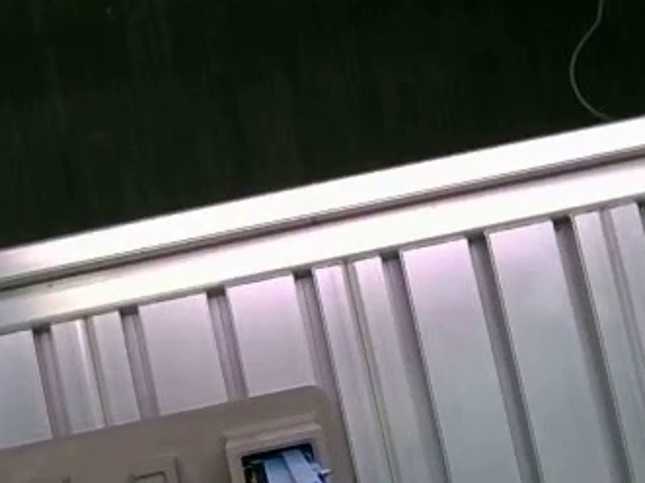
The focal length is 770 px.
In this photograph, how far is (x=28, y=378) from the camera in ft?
1.071

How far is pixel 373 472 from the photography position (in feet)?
1.099

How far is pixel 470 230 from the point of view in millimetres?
357

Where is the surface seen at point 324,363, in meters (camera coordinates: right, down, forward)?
(0.001, 0.054, 0.342)

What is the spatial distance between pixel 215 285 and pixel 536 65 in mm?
1039

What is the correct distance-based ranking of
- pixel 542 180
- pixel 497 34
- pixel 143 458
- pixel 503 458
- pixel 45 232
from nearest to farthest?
pixel 143 458 < pixel 503 458 < pixel 542 180 < pixel 45 232 < pixel 497 34

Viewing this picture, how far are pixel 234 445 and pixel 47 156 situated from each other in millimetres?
974

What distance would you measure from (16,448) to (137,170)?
2.938ft

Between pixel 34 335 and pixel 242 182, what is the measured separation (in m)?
0.868

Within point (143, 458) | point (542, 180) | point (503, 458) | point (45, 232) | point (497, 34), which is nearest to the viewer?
point (143, 458)

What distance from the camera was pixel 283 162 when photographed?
1.199 meters

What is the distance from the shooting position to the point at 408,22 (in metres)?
1.251

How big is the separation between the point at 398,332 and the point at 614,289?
0.327ft

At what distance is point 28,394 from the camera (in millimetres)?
325

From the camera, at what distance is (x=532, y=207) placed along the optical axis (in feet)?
1.183

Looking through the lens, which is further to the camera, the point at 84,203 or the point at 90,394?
the point at 84,203

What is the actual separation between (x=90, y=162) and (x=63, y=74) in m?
0.145

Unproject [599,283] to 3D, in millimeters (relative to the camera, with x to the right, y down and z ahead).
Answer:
(124, 19, 358)

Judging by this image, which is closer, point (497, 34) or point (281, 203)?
point (281, 203)

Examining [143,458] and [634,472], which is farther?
[634,472]

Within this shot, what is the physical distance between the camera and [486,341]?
0.349 m

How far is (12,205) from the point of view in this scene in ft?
3.776

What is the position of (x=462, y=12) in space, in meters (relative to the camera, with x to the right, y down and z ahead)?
(0.216, -0.355, 1.262)
